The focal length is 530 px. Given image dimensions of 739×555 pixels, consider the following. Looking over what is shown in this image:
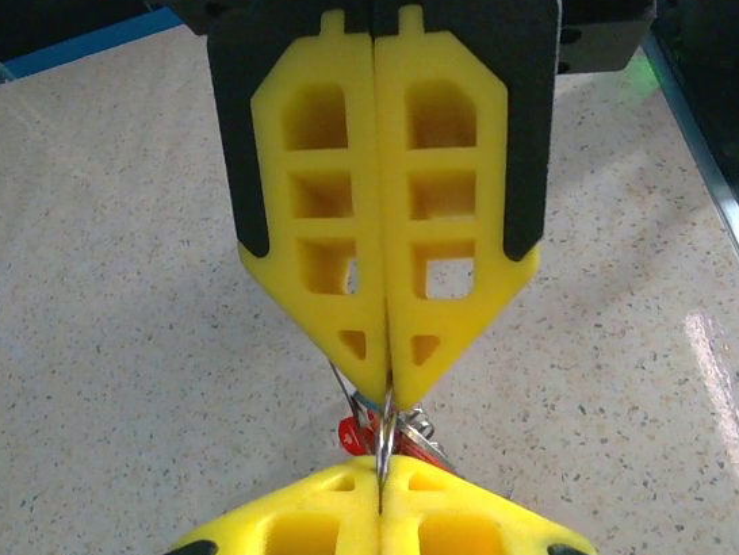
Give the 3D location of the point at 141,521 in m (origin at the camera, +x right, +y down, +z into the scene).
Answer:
(-0.135, 0.144, 0.306)

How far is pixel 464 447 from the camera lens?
10.78 inches

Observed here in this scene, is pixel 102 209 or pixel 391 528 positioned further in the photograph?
pixel 102 209

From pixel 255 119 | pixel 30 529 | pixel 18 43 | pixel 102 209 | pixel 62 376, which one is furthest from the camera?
pixel 18 43

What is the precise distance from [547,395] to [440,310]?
21.2 centimetres

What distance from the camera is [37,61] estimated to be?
66.9cm

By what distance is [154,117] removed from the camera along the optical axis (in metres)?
0.515

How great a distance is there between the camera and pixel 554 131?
0.362 metres

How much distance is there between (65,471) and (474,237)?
36.0 cm

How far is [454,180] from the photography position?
3.34 inches

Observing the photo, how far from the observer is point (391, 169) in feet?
0.270

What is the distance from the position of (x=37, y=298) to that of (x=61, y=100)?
0.271m

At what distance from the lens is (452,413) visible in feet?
0.934

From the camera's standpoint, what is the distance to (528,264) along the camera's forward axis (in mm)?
83

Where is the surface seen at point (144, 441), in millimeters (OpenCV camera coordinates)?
(-144, 105, 333)

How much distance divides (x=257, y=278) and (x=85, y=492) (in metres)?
0.314

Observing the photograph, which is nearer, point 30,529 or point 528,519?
point 528,519

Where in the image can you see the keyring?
[383, 436]
